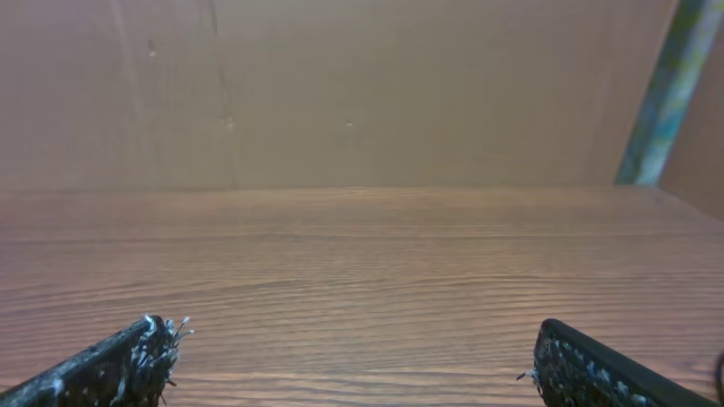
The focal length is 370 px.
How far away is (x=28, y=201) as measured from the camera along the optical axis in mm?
591

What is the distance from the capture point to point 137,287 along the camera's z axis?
397 millimetres

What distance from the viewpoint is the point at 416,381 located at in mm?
292

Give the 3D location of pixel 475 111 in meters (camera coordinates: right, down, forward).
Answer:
(0.189, -0.147, 0.594)

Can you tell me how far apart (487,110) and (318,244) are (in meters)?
0.351

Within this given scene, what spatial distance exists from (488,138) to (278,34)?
1.216 feet

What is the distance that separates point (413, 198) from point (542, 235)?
19.8 centimetres

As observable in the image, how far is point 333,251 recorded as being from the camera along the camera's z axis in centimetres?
46.1

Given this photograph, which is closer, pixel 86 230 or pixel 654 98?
pixel 86 230

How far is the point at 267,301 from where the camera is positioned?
14.87 inches

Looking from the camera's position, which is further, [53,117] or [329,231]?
[53,117]

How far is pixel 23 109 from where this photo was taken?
1.878 ft

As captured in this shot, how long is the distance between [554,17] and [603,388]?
61.1cm

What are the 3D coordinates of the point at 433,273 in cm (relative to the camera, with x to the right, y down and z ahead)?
(8.6, 8.1, 42.0)

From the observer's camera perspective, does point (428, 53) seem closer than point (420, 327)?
No

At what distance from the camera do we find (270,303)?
0.374m

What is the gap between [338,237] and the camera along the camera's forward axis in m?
0.489
